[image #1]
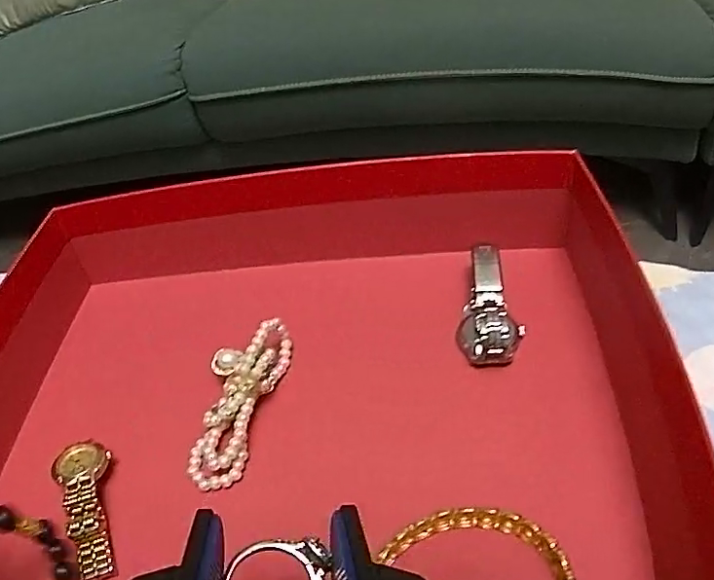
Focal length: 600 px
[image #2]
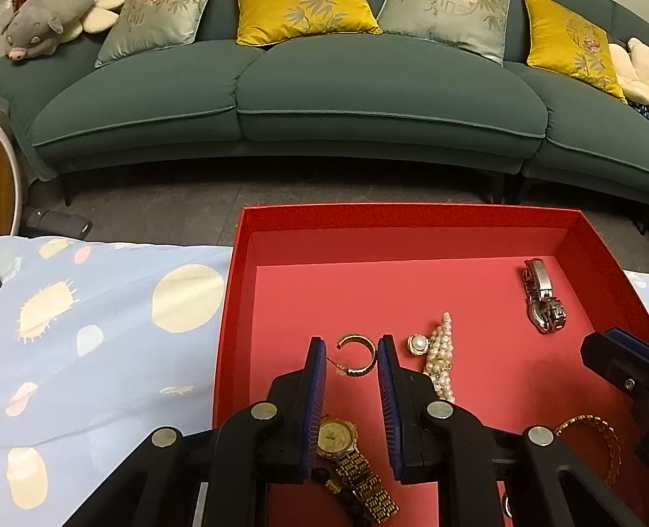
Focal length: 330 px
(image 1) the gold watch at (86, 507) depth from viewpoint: 17.6 centimeters
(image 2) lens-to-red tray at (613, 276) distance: 15.9 centimeters
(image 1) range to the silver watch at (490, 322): 21.0 centimeters
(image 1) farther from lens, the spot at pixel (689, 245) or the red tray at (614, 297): the spot at pixel (689, 245)
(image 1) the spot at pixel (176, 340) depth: 24.8 centimeters
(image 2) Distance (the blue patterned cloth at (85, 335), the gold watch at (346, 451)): 18.0 centimeters
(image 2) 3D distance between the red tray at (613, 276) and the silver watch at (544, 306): 5.8 centimeters
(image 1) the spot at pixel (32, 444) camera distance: 21.1 centimeters
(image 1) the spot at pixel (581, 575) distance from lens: 15.1 centimeters
